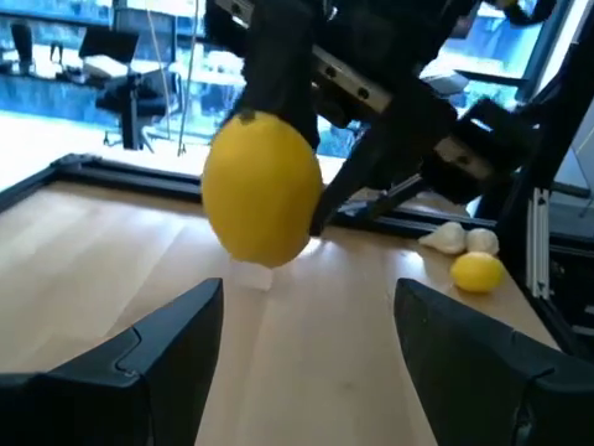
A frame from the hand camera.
Q: For this image, determine the depth of the spot at pixel (98,56). I need it in mm. Digits only.
A: 2084
Q: The spot at pixel (545,45) closer than the spot at pixel (411,397)?
A: No.
Q: Which is further into the scene, the spot at pixel (484,382) or the spot at pixel (34,322)?
A: spot at pixel (34,322)
Q: From the camera's viewpoint, is the spot at pixel (381,69) closer in than the spot at pixel (17,208)?
A: Yes.
Q: How far from the spot at pixel (411,397) is the spot at pixel (381,69), in mm? Digits only.
A: 287
